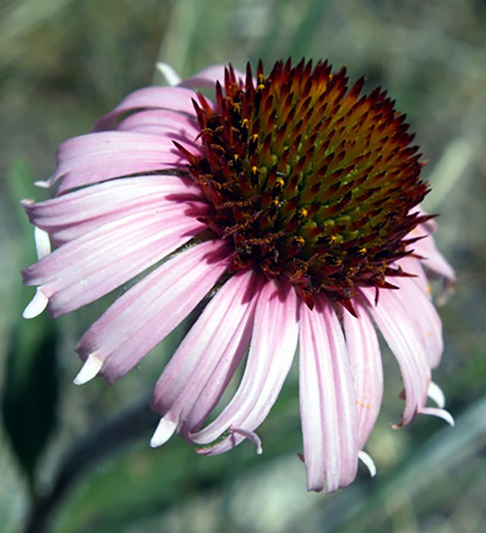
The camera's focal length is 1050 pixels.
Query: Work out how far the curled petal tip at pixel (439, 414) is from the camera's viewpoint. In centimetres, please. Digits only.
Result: 12.0
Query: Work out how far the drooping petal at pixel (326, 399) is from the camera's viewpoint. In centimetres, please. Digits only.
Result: 11.1
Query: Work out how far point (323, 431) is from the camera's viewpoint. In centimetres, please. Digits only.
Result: 11.0
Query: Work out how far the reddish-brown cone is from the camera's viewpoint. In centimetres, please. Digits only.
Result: 12.2
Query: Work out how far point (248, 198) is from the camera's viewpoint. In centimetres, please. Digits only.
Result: 11.7
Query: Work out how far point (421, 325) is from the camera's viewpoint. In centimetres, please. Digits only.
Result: 12.6
